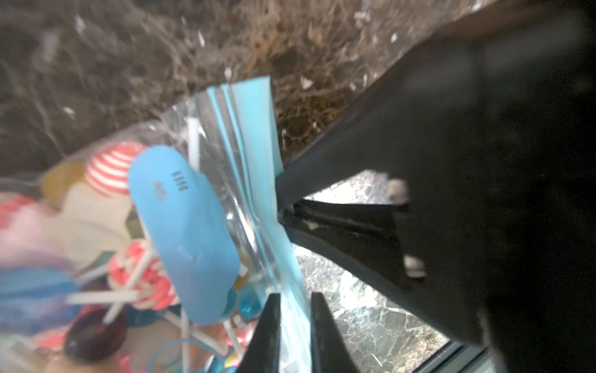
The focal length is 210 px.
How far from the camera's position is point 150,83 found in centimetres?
7.7

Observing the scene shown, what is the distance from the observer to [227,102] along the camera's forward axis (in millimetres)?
84

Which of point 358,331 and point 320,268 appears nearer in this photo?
point 320,268

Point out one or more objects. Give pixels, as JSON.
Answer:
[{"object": "clear ziploc bag", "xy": [206, 135]}]

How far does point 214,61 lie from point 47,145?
0.063 meters

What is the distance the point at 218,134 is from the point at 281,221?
0.042 metres

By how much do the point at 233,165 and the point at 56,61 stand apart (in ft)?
0.206

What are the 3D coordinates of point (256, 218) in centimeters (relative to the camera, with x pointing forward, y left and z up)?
(9.3, 1.7, -1.3)

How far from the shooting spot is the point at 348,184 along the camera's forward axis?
0.113 metres

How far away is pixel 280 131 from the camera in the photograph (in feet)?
0.313

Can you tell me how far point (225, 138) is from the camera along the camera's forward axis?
0.085 meters

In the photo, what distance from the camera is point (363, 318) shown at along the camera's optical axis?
5.50 inches

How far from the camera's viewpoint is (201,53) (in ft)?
0.261

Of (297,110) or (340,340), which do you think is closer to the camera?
(340,340)

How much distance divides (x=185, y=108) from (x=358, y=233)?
81 millimetres

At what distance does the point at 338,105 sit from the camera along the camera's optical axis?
0.333 feet

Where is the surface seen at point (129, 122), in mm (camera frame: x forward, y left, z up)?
(77, 61, 22)
